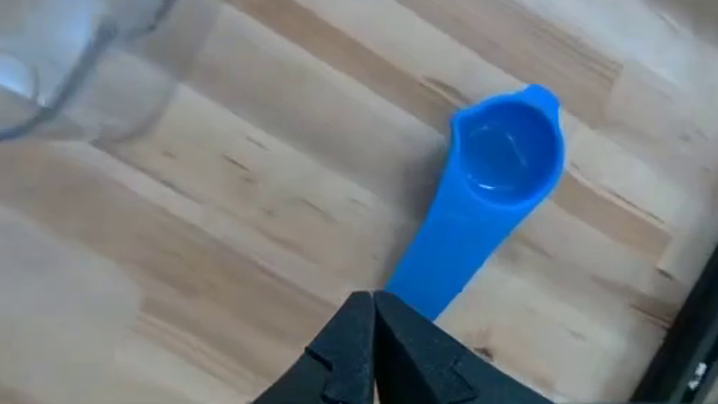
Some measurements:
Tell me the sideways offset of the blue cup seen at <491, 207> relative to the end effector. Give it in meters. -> right by 0.065 m
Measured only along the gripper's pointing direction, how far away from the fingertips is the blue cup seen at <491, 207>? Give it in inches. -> 4.6 in
